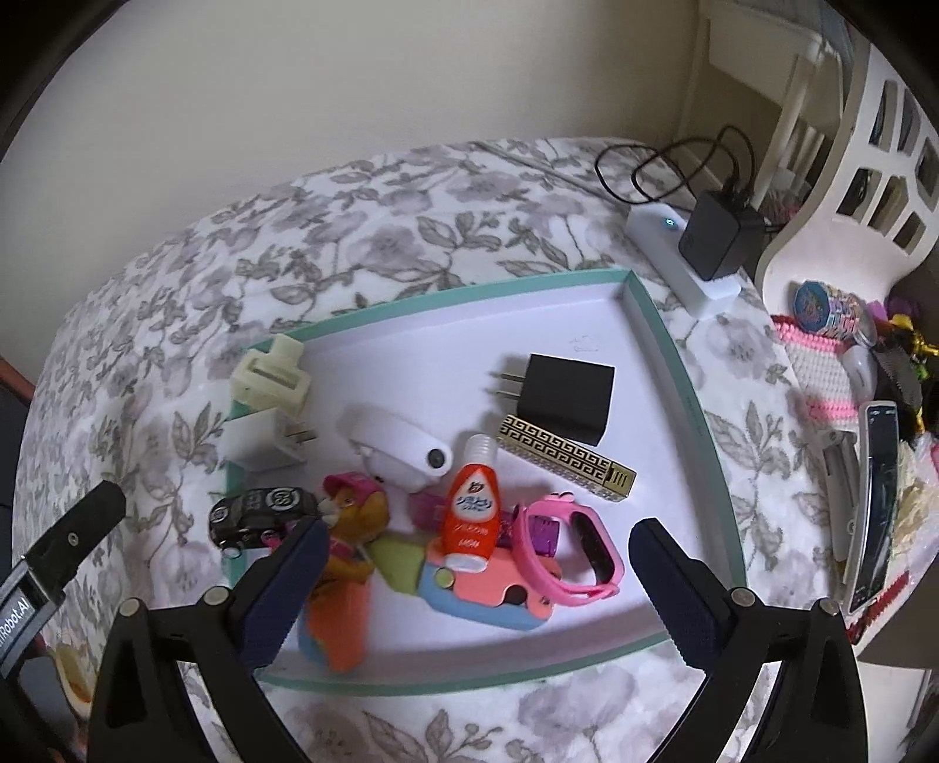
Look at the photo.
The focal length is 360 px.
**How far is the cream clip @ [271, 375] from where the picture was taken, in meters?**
The camera is 0.213 meters from the cream clip @ [271, 375].

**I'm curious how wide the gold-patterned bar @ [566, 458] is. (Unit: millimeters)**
Somewhere near 20 millimeters.

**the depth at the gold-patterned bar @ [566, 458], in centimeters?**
Approximately 18.9 centimeters.

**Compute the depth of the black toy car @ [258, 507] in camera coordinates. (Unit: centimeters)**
Roughly 16.6 centimeters.

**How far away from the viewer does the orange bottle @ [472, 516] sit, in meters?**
0.165 meters.

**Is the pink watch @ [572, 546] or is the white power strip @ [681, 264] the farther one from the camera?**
The white power strip, it's more distant.

